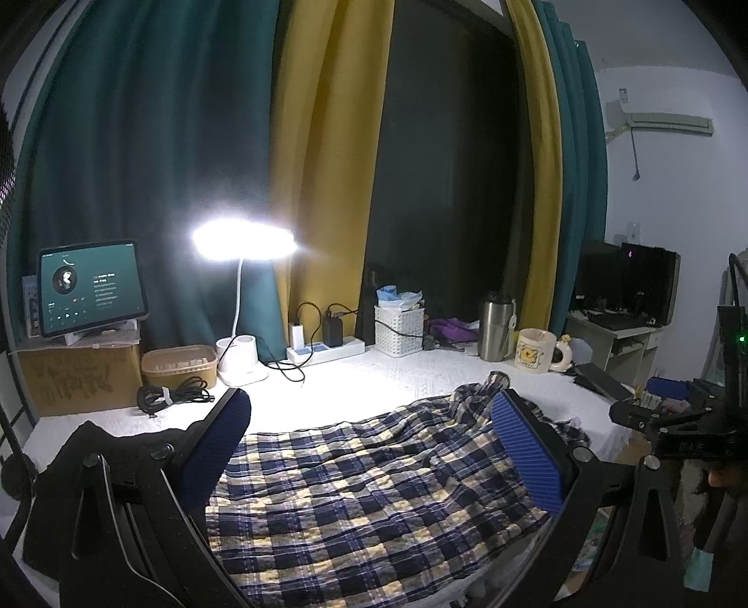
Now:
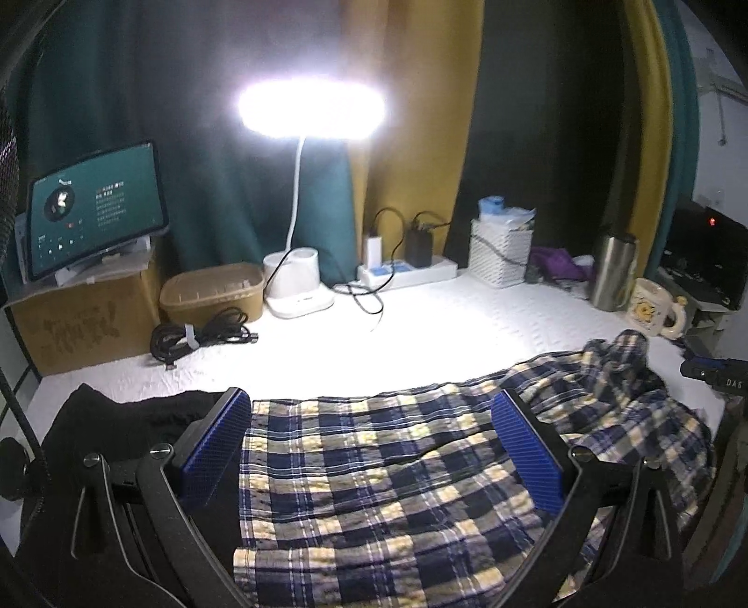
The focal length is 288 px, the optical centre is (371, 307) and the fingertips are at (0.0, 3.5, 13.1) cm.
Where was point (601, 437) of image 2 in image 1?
[450, 444]
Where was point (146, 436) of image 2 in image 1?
[140, 454]
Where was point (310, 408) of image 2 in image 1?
[252, 439]
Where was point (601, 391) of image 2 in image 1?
[461, 417]
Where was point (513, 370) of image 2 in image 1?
[393, 411]
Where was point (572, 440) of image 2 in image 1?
[433, 450]
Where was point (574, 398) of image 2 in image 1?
[438, 423]
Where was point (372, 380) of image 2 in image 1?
[293, 424]
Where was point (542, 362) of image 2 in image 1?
[417, 404]
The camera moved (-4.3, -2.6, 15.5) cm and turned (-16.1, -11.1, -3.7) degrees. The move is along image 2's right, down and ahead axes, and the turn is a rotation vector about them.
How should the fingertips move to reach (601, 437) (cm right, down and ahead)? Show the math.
In image 1: (450, 444)
Lens distortion: too large to triangulate
Depth by eye ≈ 16.1 cm
Right of the camera ≈ 19.0 cm
Down from the camera ≈ 10.8 cm
From the fingertips = (right, down, depth) - fingertips = (19.0, 10.8, 16.1) - (0.0, 3.5, 13.1) = (19.0, 7.3, 3.0) cm
Between the fingers? no
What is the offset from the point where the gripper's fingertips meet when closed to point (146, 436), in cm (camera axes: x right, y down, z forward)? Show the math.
In image 1: (140, 454)
Lens distortion: too large to triangulate
Depth by eye ≈ 17.9 cm
Right of the camera ≈ -20.2 cm
Down from the camera ≈ 11.6 cm
From the fingertips = (right, down, depth) - fingertips = (-20.2, 11.6, 17.9) - (0.0, 3.5, 13.1) = (-20.2, 8.1, 4.8) cm
Between the fingers? no
